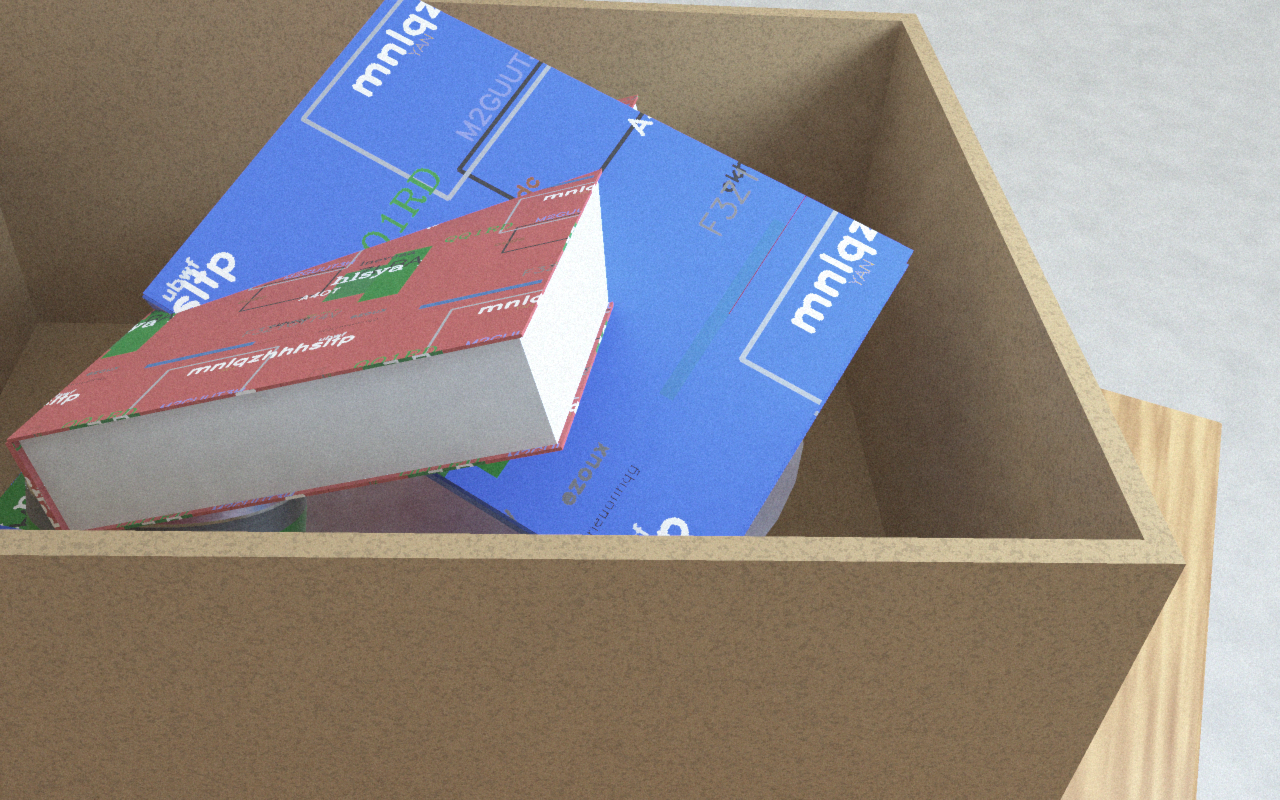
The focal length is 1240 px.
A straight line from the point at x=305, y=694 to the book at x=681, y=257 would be 17.4 centimetres long.
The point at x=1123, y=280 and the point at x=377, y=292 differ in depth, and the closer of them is the point at x=377, y=292.
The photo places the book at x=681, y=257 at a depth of 39.1 centimetres.
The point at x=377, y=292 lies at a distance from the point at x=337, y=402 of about 5.1 centimetres.
